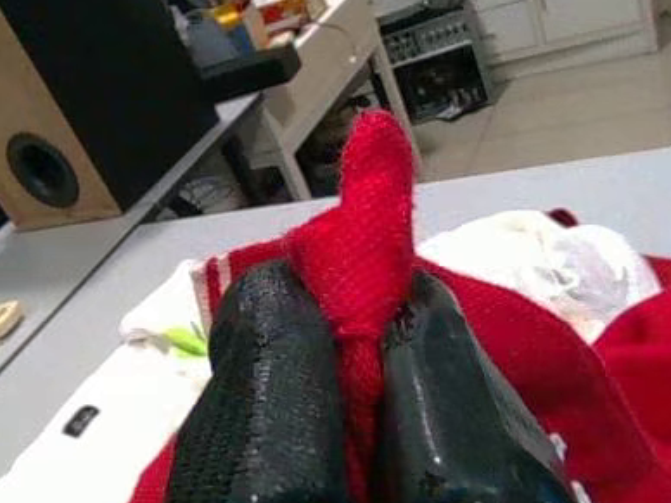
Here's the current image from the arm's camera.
- how far the spot at (242,298) from the red garment at (377,213)
Use cm.
- 1.7 cm
- What's the camera depth reading for the red garment at (377,213)?
(a) 7.2 cm (b) 4.4 cm (c) 11.9 cm (d) 19.8 cm
- (a) 7.2 cm
- Which object has the greater depth, the spot at (426,374) or the spot at (234,108)?
(a) the spot at (234,108) (b) the spot at (426,374)
- (a) the spot at (234,108)
